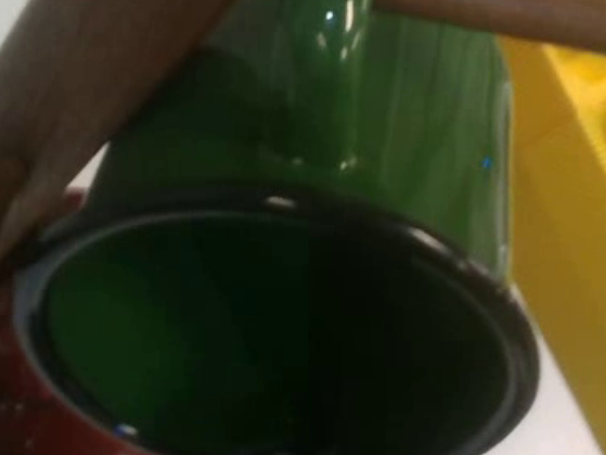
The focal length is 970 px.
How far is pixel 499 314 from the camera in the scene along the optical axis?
0.154m

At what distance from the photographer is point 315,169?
150 mm

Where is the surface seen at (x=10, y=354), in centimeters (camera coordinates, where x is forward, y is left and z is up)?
(24.6, 7.1, -3.1)

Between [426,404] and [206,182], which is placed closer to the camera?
[206,182]

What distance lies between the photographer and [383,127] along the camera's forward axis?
0.518 feet

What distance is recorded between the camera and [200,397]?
8.22 inches

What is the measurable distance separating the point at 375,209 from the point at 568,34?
0.039m

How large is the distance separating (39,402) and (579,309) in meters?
0.705

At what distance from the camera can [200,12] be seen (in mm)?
150

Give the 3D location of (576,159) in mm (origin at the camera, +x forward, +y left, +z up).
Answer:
(843, -241, 60)

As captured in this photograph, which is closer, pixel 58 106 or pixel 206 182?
pixel 206 182

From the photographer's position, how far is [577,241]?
2.825 feet

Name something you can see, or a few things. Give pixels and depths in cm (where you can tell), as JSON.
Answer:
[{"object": "peg", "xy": [523, 5], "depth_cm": 14.2}, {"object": "wooden post", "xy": [114, 37], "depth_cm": 16.0}, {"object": "green mug", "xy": [307, 293]}]

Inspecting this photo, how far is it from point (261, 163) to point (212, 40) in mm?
29

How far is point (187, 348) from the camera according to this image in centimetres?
20.9

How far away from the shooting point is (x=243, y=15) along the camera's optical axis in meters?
0.166

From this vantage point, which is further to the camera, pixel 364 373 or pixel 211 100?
pixel 364 373

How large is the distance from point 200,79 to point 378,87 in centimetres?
3.1
